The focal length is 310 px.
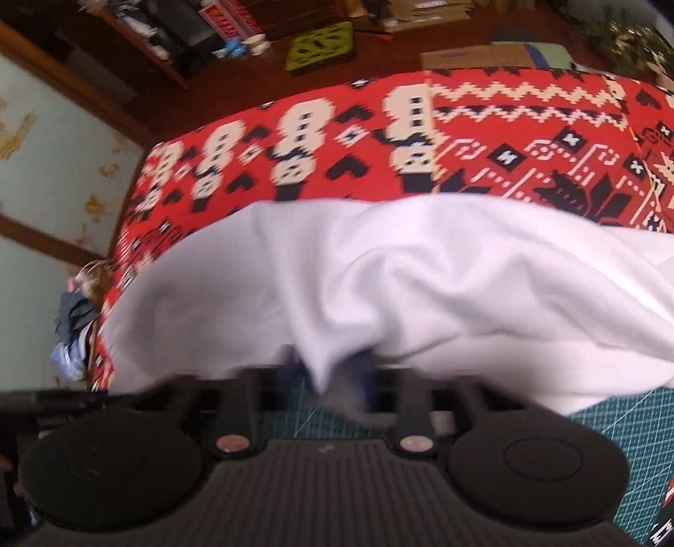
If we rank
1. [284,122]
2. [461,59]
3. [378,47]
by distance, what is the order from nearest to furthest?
[284,122] < [461,59] < [378,47]

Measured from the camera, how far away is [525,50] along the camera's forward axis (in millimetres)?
803

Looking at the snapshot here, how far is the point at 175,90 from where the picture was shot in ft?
5.922

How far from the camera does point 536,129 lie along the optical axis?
0.750 feet

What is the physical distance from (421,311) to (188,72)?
2442mm

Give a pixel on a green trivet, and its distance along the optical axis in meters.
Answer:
(320, 46), 1.220 meters

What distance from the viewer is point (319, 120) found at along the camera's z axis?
333mm

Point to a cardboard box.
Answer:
(476, 57)

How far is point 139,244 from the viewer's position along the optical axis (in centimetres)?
42.2

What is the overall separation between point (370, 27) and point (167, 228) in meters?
1.450

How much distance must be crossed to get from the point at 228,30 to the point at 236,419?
2210 mm

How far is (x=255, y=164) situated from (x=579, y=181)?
0.348 m

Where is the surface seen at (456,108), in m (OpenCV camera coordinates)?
(0.129, -0.176, 0.269)

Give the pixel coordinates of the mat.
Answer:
(624, 417)

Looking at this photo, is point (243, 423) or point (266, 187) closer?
point (243, 423)

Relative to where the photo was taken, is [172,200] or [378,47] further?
[378,47]

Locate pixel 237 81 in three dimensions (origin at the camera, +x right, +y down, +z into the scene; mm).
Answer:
(-526, -1115, 1451)

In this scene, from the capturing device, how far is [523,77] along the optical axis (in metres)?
0.246

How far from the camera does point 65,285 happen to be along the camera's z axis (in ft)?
3.557

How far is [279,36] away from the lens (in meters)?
1.430

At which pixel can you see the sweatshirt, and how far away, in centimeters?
[379, 286], 17.4 centimeters
